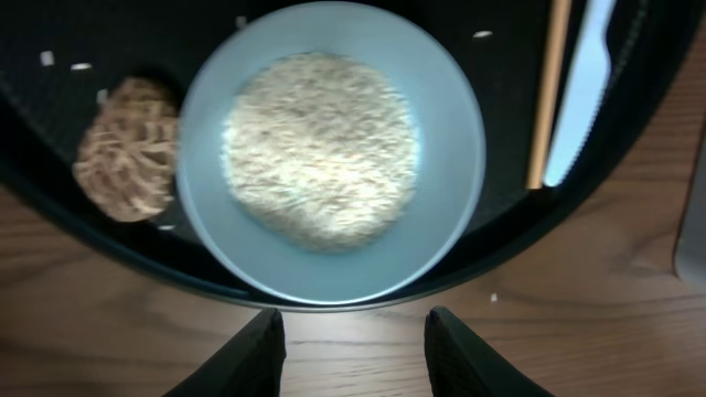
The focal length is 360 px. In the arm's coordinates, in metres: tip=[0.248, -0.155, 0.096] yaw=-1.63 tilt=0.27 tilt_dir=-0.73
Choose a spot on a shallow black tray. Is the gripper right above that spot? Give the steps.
Shallow black tray: pixel (152, 38)
Where the gripper would land: (325, 225)
Offset right in the image ≈ -0.075 m
Offset up in the image ≈ 0.087 m
Image right, in the arm's axes = (cos(yaw), sin(yaw)) = (cos(-1.63), sin(-1.63)) = (-0.059, -0.998)
Image up, in the arm's axes = (-sin(yaw), cos(yaw)) = (0.998, -0.059)
Move = offset right · image right + offset up · image up = -0.075 · (-0.059, -0.998) + 0.087 · (0.998, -0.059) = (0.091, 0.070) m
Target = tip + move = (0.248, -0.155) + (0.091, 0.070) = (0.339, -0.085) m
Length of the move = √(0.091² + 0.070²) = 0.115 m
Lined up (within 0.02 m)? 0.115 ≥ 0.02, so no
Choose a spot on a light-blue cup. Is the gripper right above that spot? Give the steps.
Light-blue cup: pixel (425, 67)
Where the gripper would land: (325, 225)
Offset right in the image ≈ 0.040 m
Offset up in the image ≈ 0.072 m
Image right, in the arm's axes = (cos(yaw), sin(yaw)) = (cos(-1.63), sin(-1.63)) = (-0.059, -0.998)
Image up, in the arm's axes = (-sin(yaw), cos(yaw)) = (0.998, -0.059)
Move = offset right · image right + offset up · image up = 0.040 · (-0.059, -0.998) + 0.072 · (0.998, -0.059) = (0.069, -0.044) m
Target = tip + move = (0.248, -0.155) + (0.069, -0.044) = (0.317, -0.199) m
Length of the move = √(0.069² + (-0.044)²) = 0.082 m
Lined up (within 0.02 m)? 0.082 ≥ 0.02, so no
